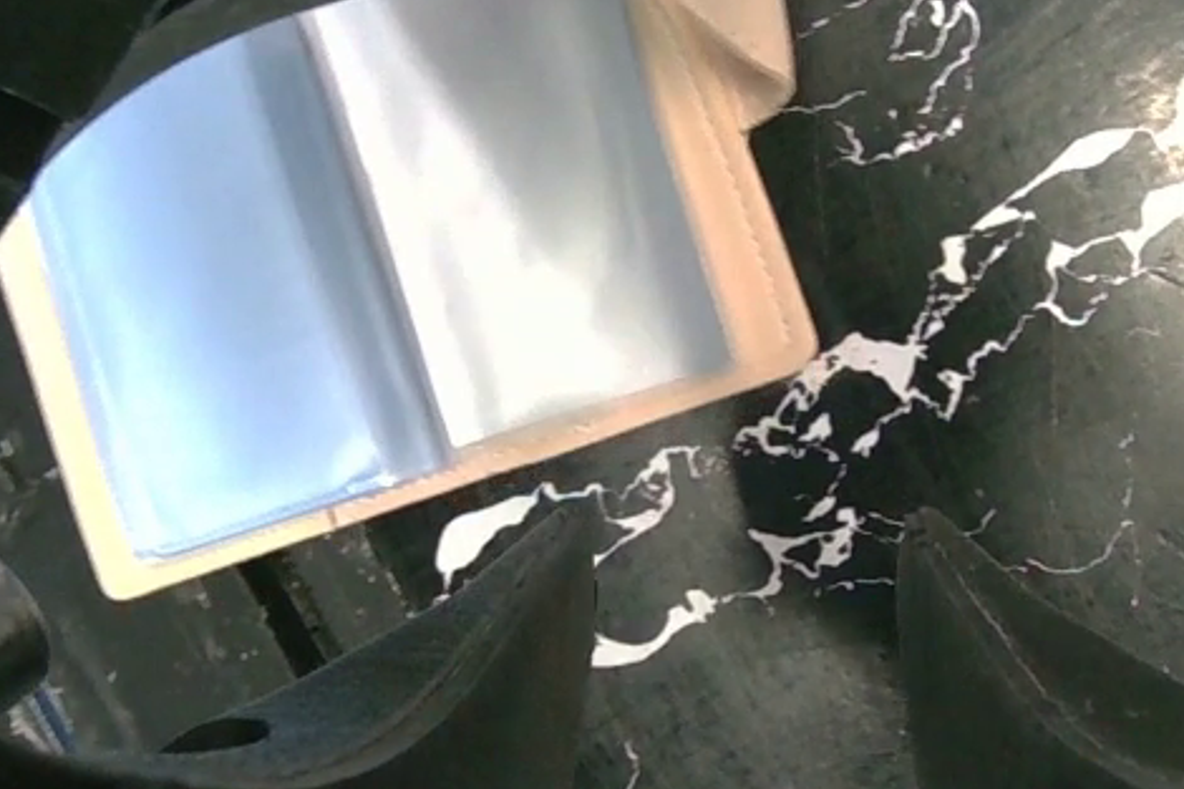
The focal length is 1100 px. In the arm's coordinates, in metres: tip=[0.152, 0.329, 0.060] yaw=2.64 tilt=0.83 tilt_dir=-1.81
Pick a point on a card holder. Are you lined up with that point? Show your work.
Card holder: pixel (336, 339)
Going straight down, the gripper lands at: (814, 476)
Gap right in the image ~ -0.088 m
Gap up in the image ~ 0.025 m
Image right, in the arm's axes = (cos(yaw), sin(yaw)) = (cos(2.64), sin(2.64)) = (-0.877, 0.481)
Image up, in the arm's axes = (-sin(yaw), cos(yaw)) = (-0.481, -0.877)
Move = gap right * image right + gap up * image up = -0.088 * (-0.877, 0.481) + 0.025 * (-0.481, -0.877) = (0.065, -0.064) m
Target = tip + move = (0.152, 0.329) + (0.065, -0.064) = (0.217, 0.265) m
Length of the move = sqrt(0.065**2 + (-0.064)**2) = 0.091 m
Lined up (within 0.02 m)? 0.091 >= 0.02, so no
